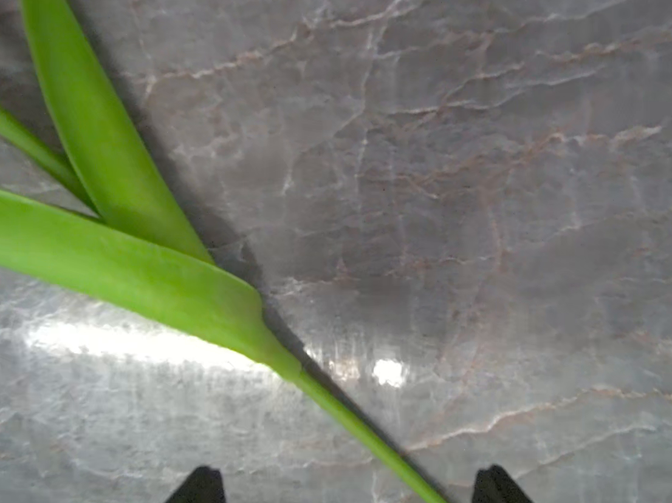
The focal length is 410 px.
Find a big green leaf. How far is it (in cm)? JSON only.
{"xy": [100, 138], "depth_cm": 9.7}
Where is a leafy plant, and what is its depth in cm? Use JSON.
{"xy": [132, 256], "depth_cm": 9.8}
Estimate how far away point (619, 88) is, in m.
0.104
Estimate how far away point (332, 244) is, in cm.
11.5
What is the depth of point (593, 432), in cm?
13.5
